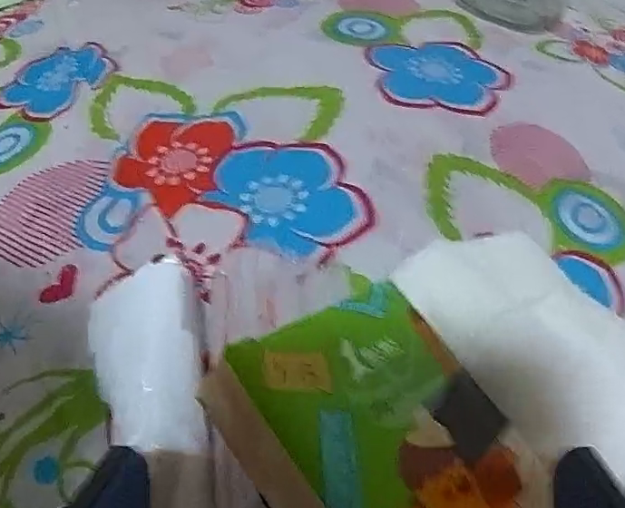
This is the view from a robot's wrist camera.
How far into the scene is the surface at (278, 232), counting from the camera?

21.0 centimeters

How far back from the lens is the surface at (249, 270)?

19.7 centimeters

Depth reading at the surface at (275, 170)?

23.5 centimeters

